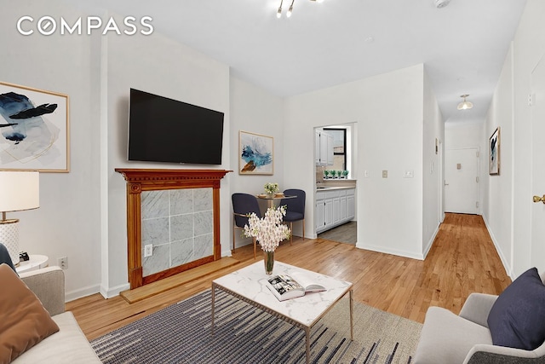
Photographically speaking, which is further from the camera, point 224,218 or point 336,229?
point 336,229

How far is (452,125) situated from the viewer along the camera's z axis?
752cm

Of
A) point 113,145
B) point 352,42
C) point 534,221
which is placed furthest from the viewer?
point 352,42

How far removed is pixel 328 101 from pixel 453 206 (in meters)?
5.87

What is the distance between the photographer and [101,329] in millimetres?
1936

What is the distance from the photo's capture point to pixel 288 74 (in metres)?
3.84

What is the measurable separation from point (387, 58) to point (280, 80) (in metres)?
1.56

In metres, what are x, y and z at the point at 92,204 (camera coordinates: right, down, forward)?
(-1.74, 0.21, 2.47)

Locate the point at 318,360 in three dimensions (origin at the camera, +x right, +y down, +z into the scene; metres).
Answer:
(0.29, 1.12, 1.61)

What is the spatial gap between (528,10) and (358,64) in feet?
5.42

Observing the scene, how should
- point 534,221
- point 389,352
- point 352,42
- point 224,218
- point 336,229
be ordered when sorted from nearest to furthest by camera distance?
point 389,352 < point 534,221 < point 352,42 < point 224,218 < point 336,229

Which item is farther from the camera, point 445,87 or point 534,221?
point 445,87

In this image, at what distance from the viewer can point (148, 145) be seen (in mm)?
2654

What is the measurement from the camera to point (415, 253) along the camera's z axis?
3.53m

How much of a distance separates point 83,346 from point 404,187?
147 inches

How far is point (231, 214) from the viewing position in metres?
3.98

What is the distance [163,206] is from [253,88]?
2.53 m

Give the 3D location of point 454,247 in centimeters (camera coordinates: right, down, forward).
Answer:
(292, 105, 411)

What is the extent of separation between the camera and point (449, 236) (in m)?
4.82

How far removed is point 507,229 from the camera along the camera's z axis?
3.13 metres

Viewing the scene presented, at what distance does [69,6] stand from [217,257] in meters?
3.03

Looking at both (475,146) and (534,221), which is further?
(475,146)

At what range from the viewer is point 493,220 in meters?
4.51
